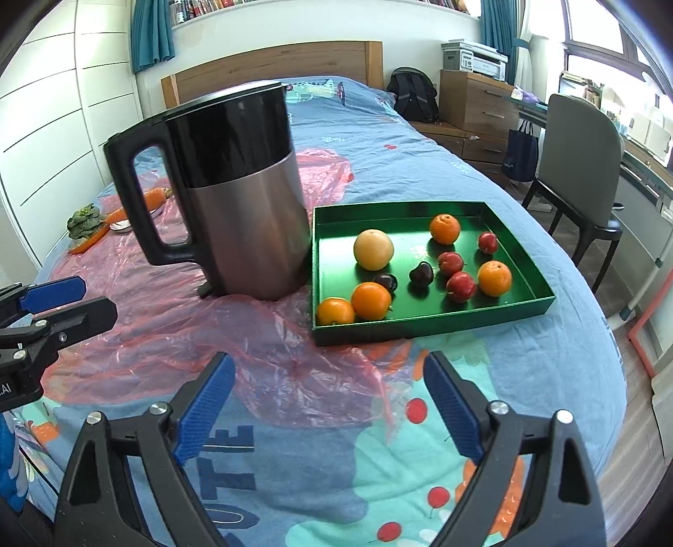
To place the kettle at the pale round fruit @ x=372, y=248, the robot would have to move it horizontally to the right in the image.
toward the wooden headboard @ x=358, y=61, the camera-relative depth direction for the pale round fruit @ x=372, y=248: farther
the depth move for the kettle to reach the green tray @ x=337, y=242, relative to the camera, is farther
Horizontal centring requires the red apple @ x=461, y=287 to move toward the left.
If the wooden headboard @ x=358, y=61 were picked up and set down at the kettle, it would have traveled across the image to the left.
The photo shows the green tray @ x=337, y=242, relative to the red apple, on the left.
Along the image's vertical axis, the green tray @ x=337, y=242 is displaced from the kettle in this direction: down.
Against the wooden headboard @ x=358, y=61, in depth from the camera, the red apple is closer.
